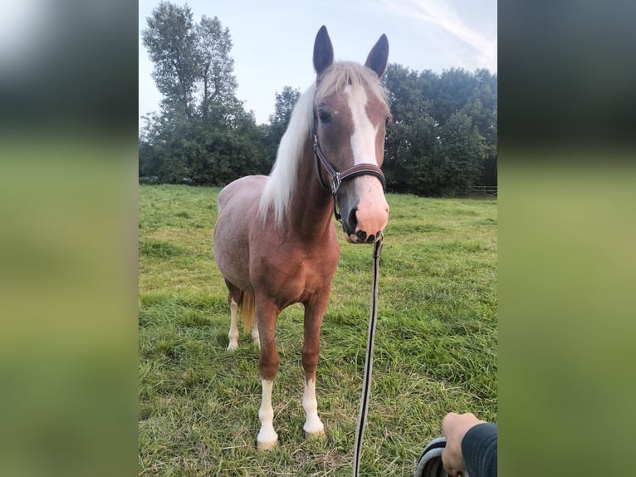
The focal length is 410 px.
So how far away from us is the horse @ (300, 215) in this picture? Depth: 1.868 metres.
